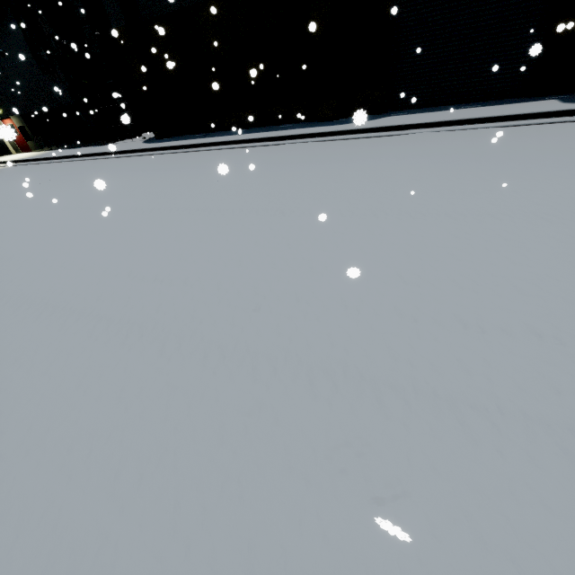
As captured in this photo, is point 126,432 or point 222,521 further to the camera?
point 126,432

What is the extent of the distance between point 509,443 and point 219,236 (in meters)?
5.18

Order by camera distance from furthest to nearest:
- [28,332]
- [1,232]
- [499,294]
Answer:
[1,232] → [28,332] → [499,294]

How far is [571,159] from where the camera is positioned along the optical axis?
619 centimetres

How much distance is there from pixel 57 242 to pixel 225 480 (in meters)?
7.33

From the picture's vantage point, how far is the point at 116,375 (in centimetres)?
325

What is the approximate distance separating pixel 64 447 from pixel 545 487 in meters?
3.87

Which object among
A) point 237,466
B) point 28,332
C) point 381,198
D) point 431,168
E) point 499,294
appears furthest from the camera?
point 431,168

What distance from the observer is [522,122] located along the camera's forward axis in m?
8.74

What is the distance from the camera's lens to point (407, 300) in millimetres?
3514

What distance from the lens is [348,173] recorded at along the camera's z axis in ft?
25.0

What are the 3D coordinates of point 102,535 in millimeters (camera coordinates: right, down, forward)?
(-1333, 1787, 2076)

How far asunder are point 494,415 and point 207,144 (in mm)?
14649

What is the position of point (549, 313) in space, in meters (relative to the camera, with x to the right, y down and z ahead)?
(2.77, 0.27, 3.04)

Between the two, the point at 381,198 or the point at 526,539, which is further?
the point at 381,198

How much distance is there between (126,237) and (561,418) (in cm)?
745

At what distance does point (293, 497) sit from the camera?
2082 millimetres

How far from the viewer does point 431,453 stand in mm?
2180

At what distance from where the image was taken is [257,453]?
2367 millimetres

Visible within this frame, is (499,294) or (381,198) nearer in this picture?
(499,294)

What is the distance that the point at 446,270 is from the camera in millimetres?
3844

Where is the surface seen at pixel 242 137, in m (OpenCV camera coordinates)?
(-2.08, -6.92, 13.21)

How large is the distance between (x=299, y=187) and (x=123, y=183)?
23.8ft
